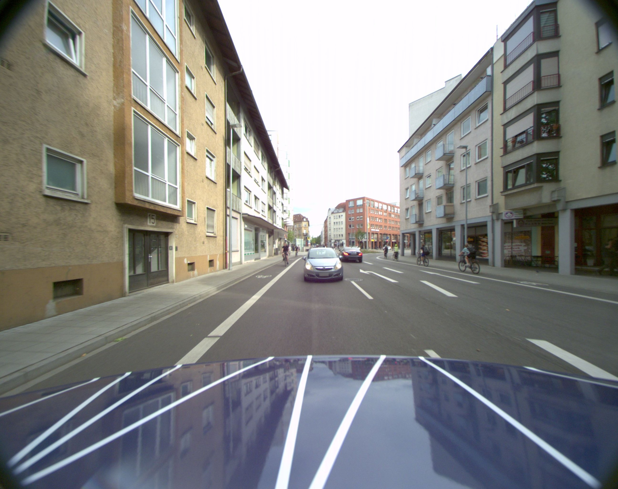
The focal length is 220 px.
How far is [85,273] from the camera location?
16.7ft

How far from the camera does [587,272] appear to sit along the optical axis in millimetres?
12513

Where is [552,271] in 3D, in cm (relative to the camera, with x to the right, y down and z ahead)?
(1520, 152, 1360)

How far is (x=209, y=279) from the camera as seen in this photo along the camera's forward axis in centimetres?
1024

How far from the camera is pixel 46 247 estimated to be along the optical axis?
14.2 feet

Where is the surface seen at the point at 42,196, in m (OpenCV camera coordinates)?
(-5.37, -1.01, 4.35)

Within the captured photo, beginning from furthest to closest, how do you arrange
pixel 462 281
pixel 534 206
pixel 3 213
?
pixel 534 206, pixel 462 281, pixel 3 213

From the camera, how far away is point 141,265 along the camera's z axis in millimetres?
6939

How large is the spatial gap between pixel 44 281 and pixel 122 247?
6.03ft

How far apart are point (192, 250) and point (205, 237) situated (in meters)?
1.35

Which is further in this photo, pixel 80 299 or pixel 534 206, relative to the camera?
pixel 534 206

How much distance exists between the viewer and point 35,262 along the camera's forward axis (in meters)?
4.16

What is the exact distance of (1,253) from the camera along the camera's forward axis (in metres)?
3.71

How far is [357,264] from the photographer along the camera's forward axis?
19.9 m

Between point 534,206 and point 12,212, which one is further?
point 534,206

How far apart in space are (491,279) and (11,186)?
16984 millimetres

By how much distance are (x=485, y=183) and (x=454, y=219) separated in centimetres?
413

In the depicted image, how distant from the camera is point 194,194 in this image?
9.86 meters

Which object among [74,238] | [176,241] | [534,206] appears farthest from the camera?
[534,206]

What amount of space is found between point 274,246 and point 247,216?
13.5m

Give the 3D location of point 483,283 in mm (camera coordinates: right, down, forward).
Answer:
(8116, 1685, 10172)

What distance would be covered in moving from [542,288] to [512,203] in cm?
680

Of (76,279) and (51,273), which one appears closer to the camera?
(51,273)
